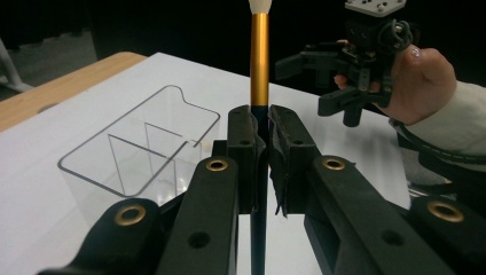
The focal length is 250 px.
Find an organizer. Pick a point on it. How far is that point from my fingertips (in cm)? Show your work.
Where the fingertips would meet: pixel (265, 142), depth ~ 11.2 cm
Organizer: pixel (135, 162), depth ~ 19.8 cm
Ahead = object depth - fingertip depth = 19.8 - 11.2 = 8.6 cm
Right of the fingertips ~ -9.5 cm
Down from the fingertips ~ 1.8 cm
Straight-line distance = sqrt(ahead**2 + right**2 + down**2) = sqrt(8.6**2 + (-9.5)**2 + 1.8**2) = 12.9 cm
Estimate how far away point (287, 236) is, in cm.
25.1
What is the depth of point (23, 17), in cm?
179.9
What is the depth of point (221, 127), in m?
0.376
